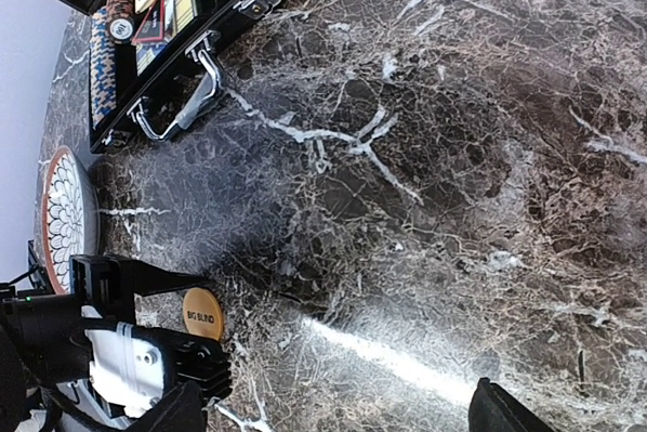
Operator: Say whether the handle at x=208, y=94 is left of the gripper.
Robot: yep
Operator: For this image, determine the depth of the handle at x=208, y=94.
Robot: roughly 259 mm
